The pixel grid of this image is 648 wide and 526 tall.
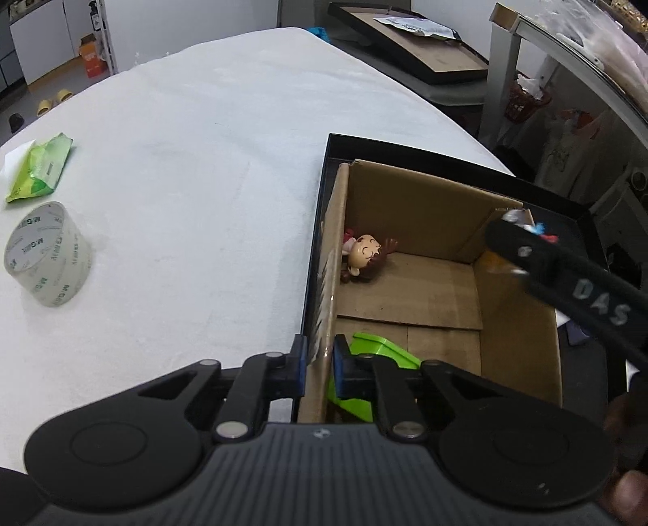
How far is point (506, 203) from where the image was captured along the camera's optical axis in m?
0.193

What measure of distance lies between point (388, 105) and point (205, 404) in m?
0.446

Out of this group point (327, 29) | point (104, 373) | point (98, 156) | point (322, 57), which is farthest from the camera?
point (327, 29)

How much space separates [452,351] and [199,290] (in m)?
0.211

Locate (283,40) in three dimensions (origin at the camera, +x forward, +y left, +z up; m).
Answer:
(0.487, 0.077, 0.474)

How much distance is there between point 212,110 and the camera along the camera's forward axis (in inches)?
13.63

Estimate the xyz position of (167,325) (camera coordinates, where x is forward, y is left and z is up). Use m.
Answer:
(0.210, 0.119, -0.043)

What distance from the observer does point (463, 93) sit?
0.533m

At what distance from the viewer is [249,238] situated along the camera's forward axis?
25.6 centimetres

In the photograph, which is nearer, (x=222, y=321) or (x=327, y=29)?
(x=222, y=321)

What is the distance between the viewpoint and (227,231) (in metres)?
0.257

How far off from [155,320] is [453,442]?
0.735 ft

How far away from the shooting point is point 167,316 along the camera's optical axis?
213 mm

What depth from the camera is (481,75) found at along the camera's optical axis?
0.573 m

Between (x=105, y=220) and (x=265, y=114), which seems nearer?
(x=105, y=220)

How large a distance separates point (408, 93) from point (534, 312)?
0.404 metres

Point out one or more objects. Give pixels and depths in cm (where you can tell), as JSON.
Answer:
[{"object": "brown cardboard box", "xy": [420, 206], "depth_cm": 21.1}, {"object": "green packet", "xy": [40, 166]}, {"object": "tape roll", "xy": [44, 253]}, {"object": "black tray", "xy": [558, 204], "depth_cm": 32.0}, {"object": "white table", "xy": [194, 162], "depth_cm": 29.5}]

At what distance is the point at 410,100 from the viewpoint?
1.335 feet
